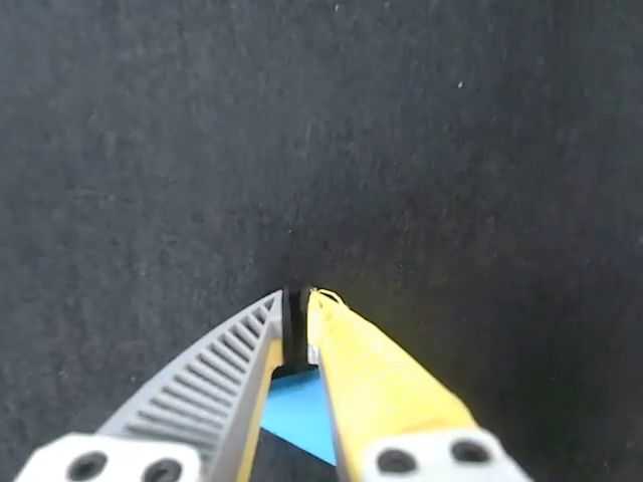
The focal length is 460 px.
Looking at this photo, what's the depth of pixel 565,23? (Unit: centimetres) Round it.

It's about 11 cm away.

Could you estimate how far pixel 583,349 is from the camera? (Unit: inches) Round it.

Estimated at 5 in.

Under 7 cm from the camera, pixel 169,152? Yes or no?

No

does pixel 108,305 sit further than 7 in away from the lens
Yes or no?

No

